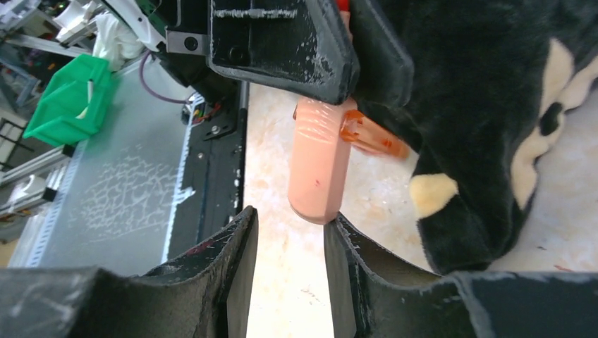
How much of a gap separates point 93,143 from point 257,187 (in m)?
0.53

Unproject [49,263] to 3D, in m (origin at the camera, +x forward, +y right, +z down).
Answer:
(0.572, -0.475, 0.175)

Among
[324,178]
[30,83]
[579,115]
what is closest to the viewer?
[324,178]

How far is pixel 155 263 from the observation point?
1.448 ft

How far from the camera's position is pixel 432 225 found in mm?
262

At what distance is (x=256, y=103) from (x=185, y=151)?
15.1 centimetres

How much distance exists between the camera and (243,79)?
0.12 metres

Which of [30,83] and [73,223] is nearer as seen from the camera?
[73,223]

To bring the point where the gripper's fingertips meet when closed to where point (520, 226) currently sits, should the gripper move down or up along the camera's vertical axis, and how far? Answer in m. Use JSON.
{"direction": "down", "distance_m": 0.024}

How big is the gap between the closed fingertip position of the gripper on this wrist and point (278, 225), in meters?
0.24

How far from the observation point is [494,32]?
191 mm

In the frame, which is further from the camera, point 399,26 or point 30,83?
point 30,83

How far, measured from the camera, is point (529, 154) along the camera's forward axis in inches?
10.09

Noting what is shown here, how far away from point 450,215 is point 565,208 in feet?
0.32

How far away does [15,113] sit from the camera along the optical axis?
310.6cm

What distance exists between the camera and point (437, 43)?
21.0 centimetres

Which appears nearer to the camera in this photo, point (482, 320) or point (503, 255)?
point (482, 320)

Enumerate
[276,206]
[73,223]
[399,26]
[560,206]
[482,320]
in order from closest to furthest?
[482,320] < [399,26] < [560,206] < [276,206] < [73,223]

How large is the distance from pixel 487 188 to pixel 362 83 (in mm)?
175

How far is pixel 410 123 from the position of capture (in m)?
0.28

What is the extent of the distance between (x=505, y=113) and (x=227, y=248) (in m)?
0.20

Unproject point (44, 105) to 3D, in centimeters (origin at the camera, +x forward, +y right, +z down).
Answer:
(77.2, -65.4, -16.9)

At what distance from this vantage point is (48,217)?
0.66 m

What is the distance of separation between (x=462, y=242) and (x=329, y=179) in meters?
0.19

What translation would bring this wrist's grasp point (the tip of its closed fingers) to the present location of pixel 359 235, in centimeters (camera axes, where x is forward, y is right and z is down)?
(-4.2, 2.5, 0.2)

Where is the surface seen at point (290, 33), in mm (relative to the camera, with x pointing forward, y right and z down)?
(99, -3, -45)

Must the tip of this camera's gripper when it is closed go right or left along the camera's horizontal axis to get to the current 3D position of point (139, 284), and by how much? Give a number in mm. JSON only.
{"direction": "left", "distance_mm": 18}
